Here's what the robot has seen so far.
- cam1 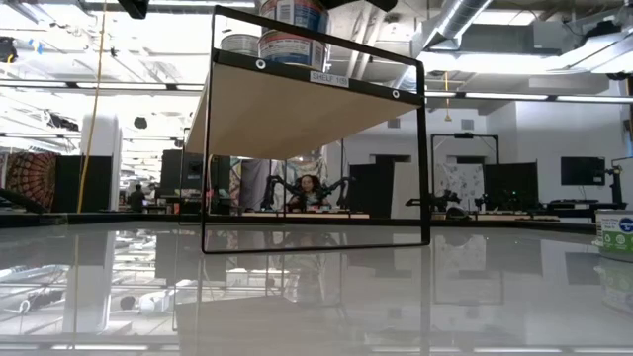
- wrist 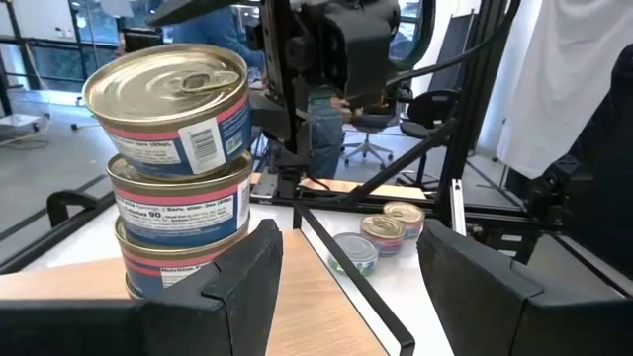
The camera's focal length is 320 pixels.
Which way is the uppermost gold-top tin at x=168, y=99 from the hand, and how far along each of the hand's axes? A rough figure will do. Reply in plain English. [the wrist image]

I can touch the uppermost gold-top tin at x=168, y=99 with my fingertips by moving 89 mm left, 39 mm up and 74 mm forward.

